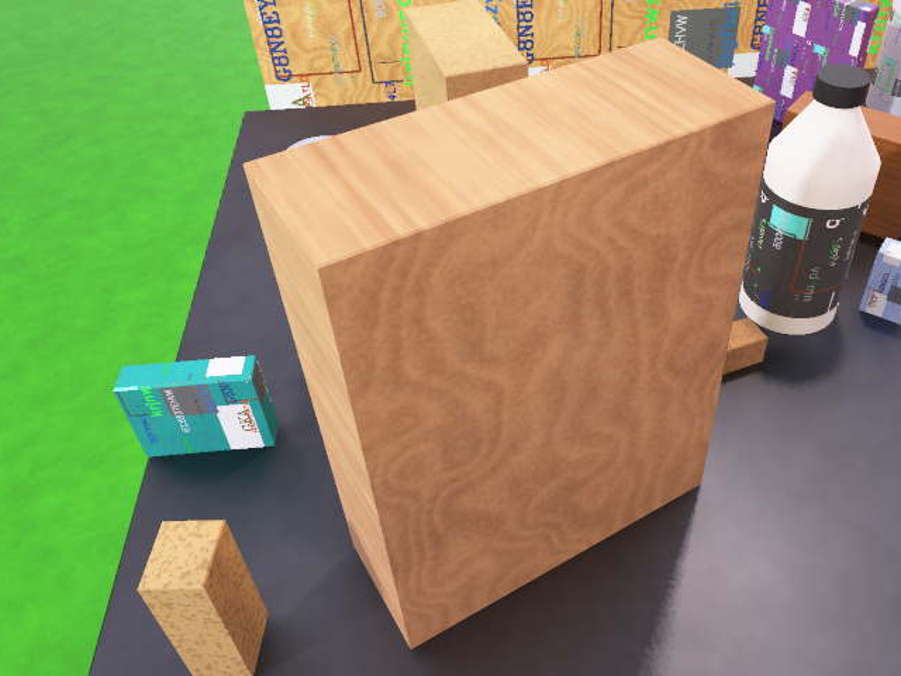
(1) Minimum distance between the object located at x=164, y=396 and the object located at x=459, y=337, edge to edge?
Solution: 9.3 centimeters.
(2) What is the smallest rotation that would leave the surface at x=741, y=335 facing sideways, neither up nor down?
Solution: 90°.
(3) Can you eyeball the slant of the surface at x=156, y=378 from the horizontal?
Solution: 0°.
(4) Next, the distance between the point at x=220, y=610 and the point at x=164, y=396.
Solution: 15.5 centimeters.
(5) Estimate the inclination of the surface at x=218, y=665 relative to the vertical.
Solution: 0°.
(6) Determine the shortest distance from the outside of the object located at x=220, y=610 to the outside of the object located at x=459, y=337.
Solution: 5.3 centimeters.
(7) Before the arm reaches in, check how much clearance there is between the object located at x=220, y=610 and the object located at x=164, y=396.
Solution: 11.0 centimeters.
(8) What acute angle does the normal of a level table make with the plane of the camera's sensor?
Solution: 43°.
